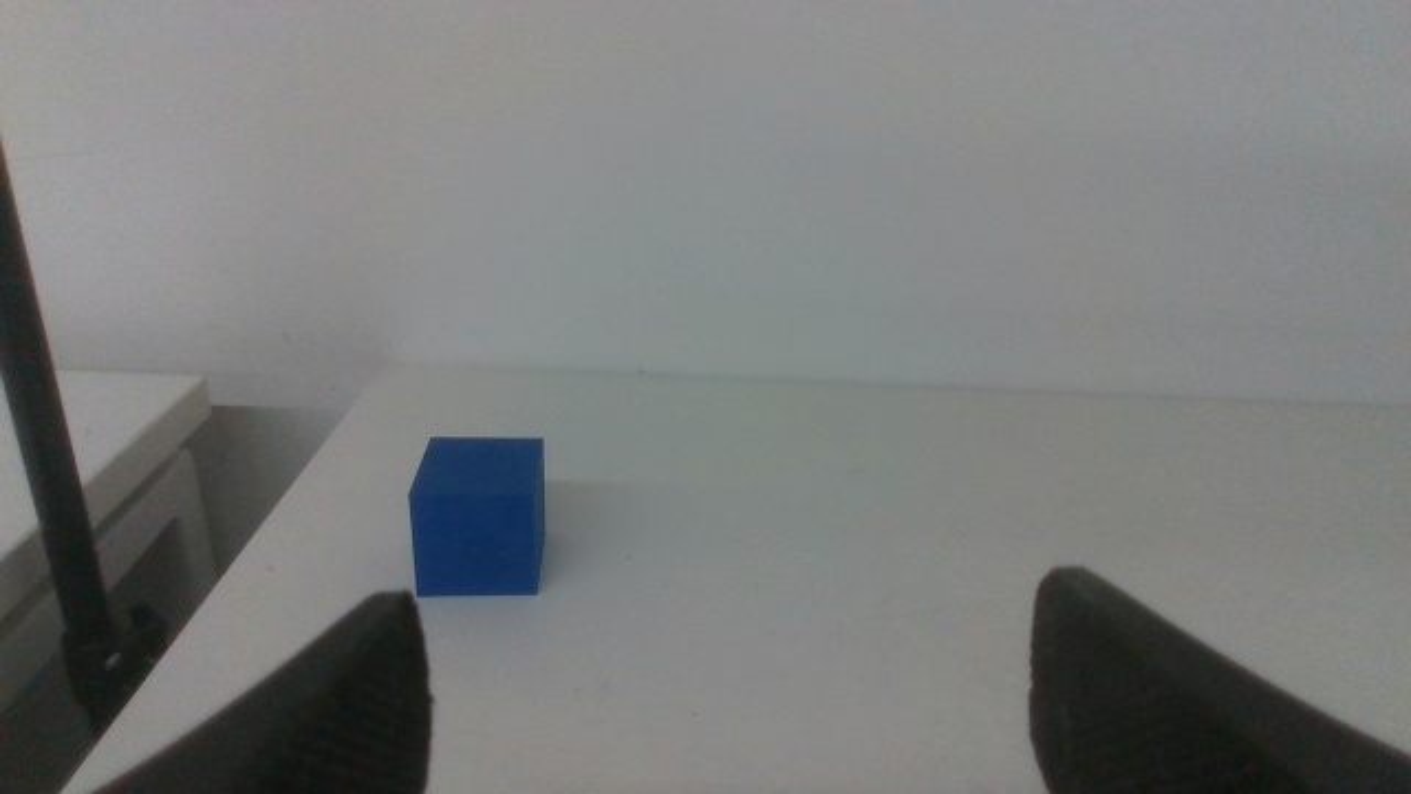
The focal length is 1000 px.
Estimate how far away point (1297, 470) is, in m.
0.571
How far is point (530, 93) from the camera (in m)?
0.586
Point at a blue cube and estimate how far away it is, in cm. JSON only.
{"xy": [479, 514], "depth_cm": 41.8}
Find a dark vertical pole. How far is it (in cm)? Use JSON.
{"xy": [47, 477], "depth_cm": 44.1}
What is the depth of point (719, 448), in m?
0.580
